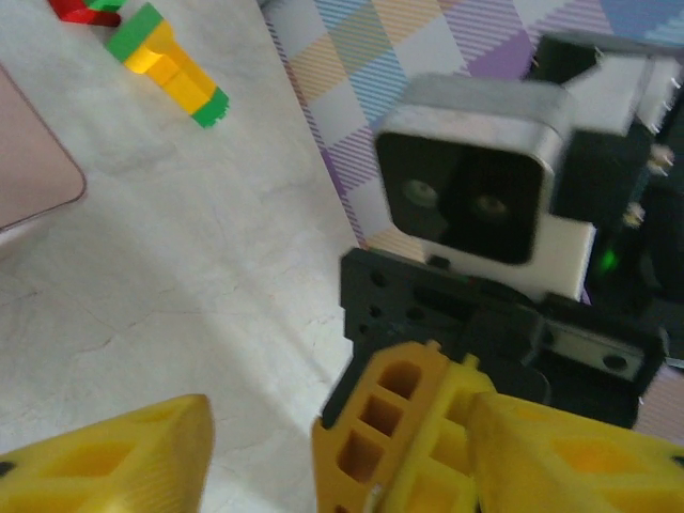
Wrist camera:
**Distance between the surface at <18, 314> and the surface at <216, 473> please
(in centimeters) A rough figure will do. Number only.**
18

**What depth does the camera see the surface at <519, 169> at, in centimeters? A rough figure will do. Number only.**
9

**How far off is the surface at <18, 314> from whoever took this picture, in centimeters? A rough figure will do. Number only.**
25

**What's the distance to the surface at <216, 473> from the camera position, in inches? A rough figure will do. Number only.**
12

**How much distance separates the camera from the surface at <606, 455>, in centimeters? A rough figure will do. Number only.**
7

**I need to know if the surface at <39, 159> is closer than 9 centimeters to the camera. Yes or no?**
No

